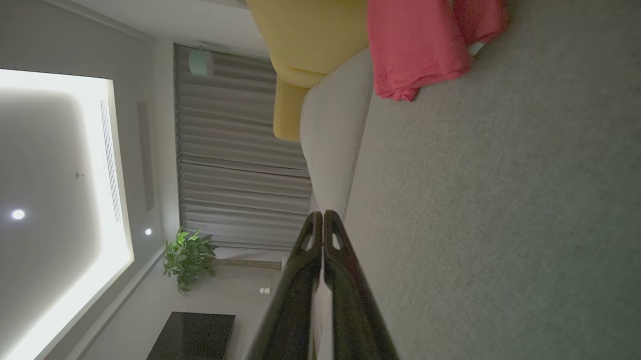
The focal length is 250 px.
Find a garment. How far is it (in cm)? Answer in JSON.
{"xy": [423, 31], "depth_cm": 16.7}
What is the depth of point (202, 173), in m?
3.681
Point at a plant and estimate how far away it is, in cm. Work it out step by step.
Location: (188, 253)
Edge pixels: (187, 291), (190, 236)
Apparent size = √((190 − 187)² + (291 − 236)²) = 55 px
Actual size ≈ 70.7 cm
Depth = focal length × actual size ÷ apparent size = 250 × 70.7 ÷ 55 = 321.4 cm
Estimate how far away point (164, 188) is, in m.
3.636
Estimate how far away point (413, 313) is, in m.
0.200
